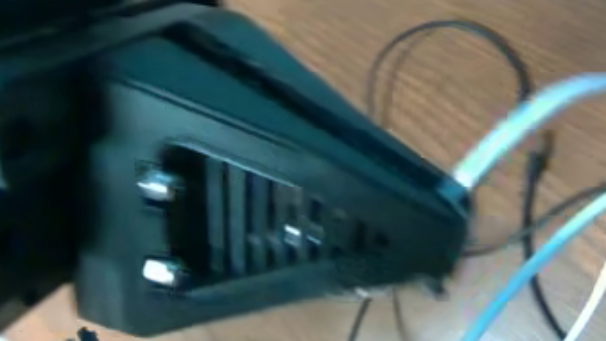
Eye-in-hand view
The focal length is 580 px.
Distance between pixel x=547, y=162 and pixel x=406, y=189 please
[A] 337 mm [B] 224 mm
A
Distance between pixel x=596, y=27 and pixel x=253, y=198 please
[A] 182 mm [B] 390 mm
B
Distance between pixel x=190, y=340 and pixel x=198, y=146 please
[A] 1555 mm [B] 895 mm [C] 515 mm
C
